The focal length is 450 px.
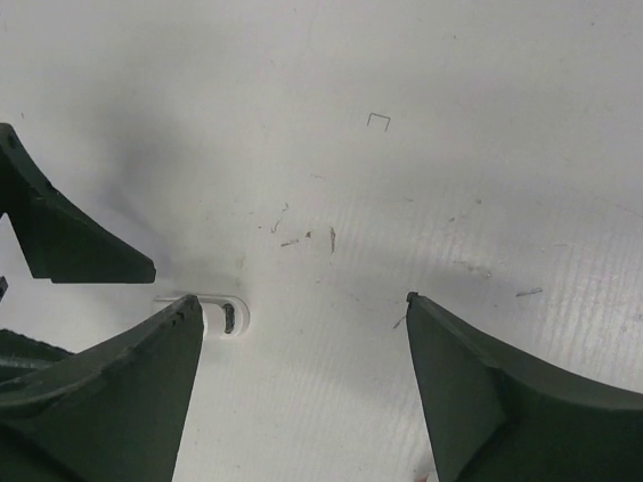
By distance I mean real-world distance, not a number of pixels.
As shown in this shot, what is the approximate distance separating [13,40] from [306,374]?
40.3 cm

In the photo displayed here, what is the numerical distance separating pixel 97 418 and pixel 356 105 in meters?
0.233

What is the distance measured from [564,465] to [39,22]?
19.20 inches

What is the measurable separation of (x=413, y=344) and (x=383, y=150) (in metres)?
0.144

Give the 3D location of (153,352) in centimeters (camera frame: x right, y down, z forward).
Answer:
(-3.9, 2.6, 10.1)

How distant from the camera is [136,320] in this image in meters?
0.329

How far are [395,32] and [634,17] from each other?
117mm

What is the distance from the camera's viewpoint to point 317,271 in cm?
27.4

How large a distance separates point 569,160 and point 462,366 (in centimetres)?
16.9

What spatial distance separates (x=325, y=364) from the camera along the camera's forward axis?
10.59 inches

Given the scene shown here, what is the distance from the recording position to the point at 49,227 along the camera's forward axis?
258 mm

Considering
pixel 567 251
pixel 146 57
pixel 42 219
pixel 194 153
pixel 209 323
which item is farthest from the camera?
pixel 146 57

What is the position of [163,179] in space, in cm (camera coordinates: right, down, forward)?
(-11.6, -4.5, 32.4)

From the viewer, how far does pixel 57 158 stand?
1.216 ft

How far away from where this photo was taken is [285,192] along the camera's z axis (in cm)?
28.5

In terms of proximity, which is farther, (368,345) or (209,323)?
(209,323)

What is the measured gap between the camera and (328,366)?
0.880 ft

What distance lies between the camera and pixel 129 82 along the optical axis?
342 millimetres

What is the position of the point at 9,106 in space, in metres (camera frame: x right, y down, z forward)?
(-0.287, -0.124, 0.399)

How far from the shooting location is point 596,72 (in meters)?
0.222

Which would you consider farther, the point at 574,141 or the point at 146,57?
the point at 146,57

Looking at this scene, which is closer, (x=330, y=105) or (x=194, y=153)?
(x=330, y=105)

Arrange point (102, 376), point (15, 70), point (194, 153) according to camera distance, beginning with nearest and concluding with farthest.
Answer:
point (102, 376), point (194, 153), point (15, 70)
